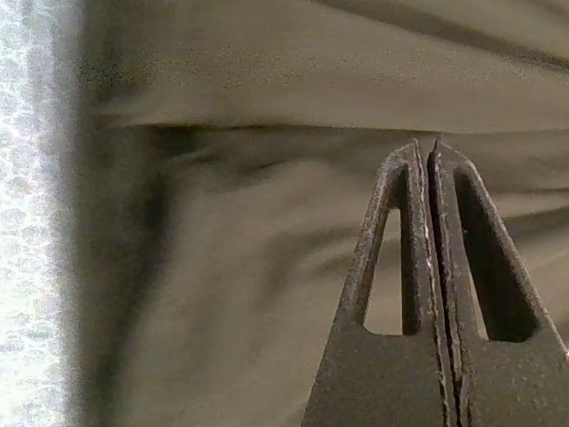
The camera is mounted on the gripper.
Camera-to-point (x=161, y=192) range?
A. 11 centimetres
B. 7 centimetres
C. 18 centimetres
=> C
What is the distance between point (x=338, y=60) and point (x=541, y=52), measured point to point?
A. 10 centimetres
B. 5 centimetres
=> A
Which sits closer to the camera, point (x=228, y=245) or point (x=541, y=52), in this frame?
A. point (x=228, y=245)
B. point (x=541, y=52)
=> A
For this image, is point (x=491, y=9) less than 50 centimetres away from the camera?
A. Yes
B. No
=> A
please estimate depth for point (x=338, y=60)
A. 4 centimetres
B. 9 centimetres
C. 19 centimetres
D. 2 centimetres
=> C
Let me know whether point (x=366, y=84) is farther from the camera than 30 centimetres.
A. Yes
B. No
=> B
I'd like to know the distance between point (x=491, y=9) and point (x=228, y=245).
A. 4 centimetres
B. 13 centimetres
C. 24 centimetres
D. 7 centimetres
=> B
I want to know how far point (x=340, y=213) is from the camera.
A. 21 centimetres
B. 42 centimetres
=> A
